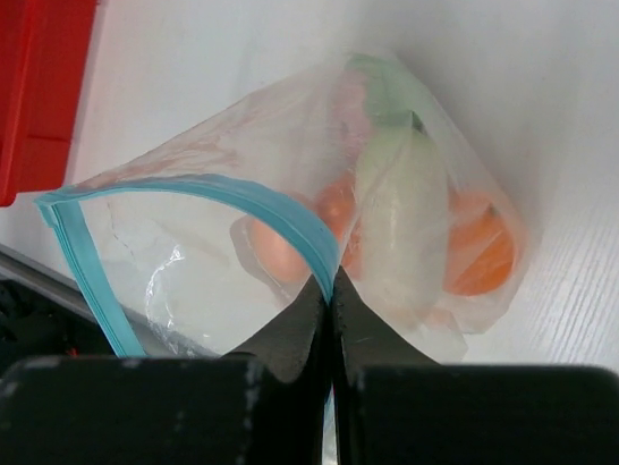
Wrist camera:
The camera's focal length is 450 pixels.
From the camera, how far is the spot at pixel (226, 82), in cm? 42.6
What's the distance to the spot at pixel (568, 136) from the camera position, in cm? 32.0
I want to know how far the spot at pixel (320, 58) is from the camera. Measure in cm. 39.0
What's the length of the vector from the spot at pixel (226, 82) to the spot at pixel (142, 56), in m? 0.106
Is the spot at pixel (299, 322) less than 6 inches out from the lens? yes
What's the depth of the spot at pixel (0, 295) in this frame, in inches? 20.6
